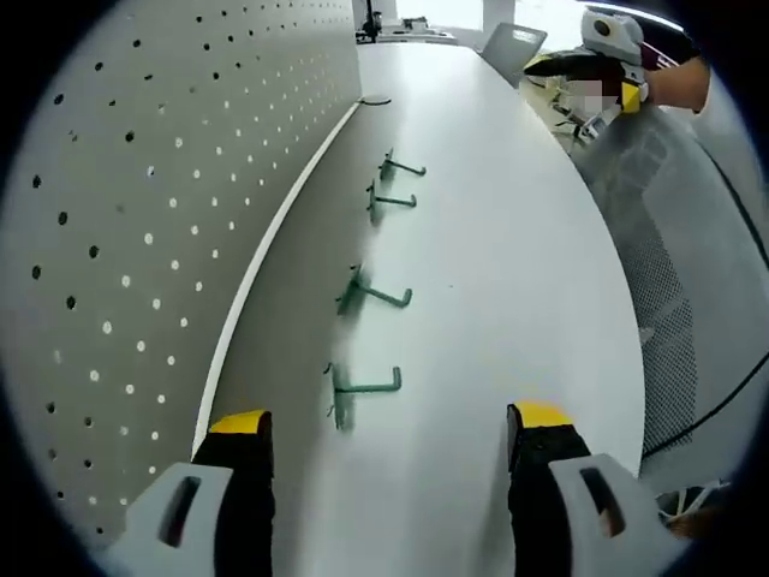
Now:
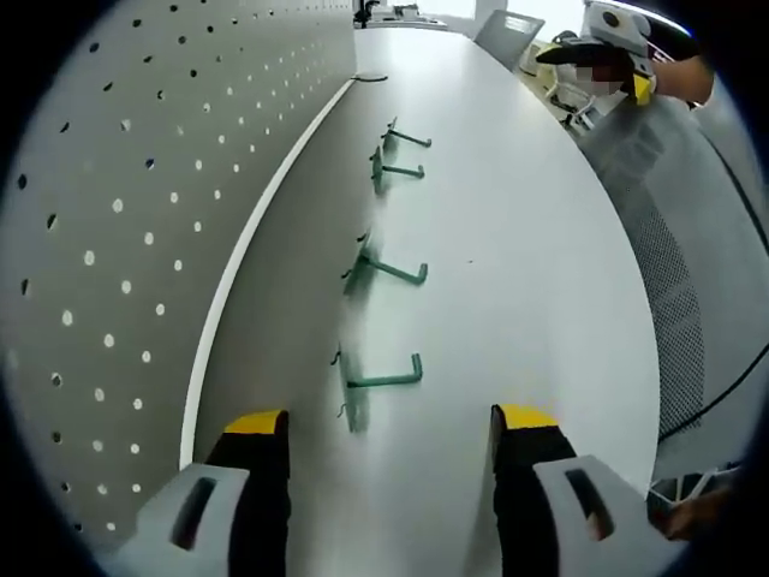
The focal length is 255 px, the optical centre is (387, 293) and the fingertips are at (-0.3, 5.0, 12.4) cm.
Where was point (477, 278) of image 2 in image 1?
[457, 300]
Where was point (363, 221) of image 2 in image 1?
[357, 250]
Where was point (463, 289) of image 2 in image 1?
[443, 310]
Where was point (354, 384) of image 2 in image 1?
[342, 390]
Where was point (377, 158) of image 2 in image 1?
[373, 189]
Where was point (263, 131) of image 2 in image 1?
[270, 164]
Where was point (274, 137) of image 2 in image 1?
[281, 169]
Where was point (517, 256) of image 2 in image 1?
[498, 279]
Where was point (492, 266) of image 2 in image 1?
[472, 289]
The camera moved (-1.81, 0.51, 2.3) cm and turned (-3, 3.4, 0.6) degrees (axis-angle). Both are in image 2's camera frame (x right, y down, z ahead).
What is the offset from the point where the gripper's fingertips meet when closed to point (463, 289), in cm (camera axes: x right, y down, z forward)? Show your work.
In image 1: (443, 310)
Lens distortion: small
Without the rotation = (443, 310) rotated by (3, -3.4, -0.6) degrees = (427, 296)
Shift in x = 427 − 463 = -36 px
Pixels from centre = 427 − 387 = 40 px
Depth = (focal length × move right − pixels from centre × move ahead) ÷ shift = (255 × (-1.81) − 40 × 2.3) ÷ (-36) = (-461.55 − 92) ÷ (-36) = -553.55 ÷ (-36) = 15.4 cm
Right of the camera = (x − centre x) × depth ÷ focal length = (463 − 387) × 15.4 ÷ 255 = 4.6 cm
Down from the camera = (y − centre y) × depth ÷ focal length = (289 − 293) × 15.4 ÷ 255 = -0.2 cm
From the fingertips = (right, down, depth) − fingertips = (4.6, -0.2, 15.4) − (-0.3, 5.0, 12.4) = (4.9, -5.2, 3.0) cm
Would closing now pinch that exact spot? no
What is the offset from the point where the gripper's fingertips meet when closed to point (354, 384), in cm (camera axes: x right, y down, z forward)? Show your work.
In image 1: (342, 390)
Lens distortion: small
Without the rotation = (342, 390) rotated by (3, -3.4, -0.6) degrees = (328, 377)
Shift in x = 328 − 354 = -26 px
Pixels from centre = 328 − 387 = -59 px
Depth = (focal length × move right − pixels from centre × move ahead) ÷ shift = (255 × (-1.81) − (-59) × 2.3) ÷ (-26) = (-461.55 − (-135.7)) ÷ (-26) = -325.85 ÷ (-26) = 12.5 cm
Right of the camera ≈ -1.7 cm
Down from the camera ≈ 4.7 cm
From the fingertips = (right, down, depth) − fingertips = (-1.7, 4.7, 12.5) − (-0.3, 5.0, 12.4) = (-1.4, -0.3, 0.1) cm
Would closing now pinch that exact spot? yes
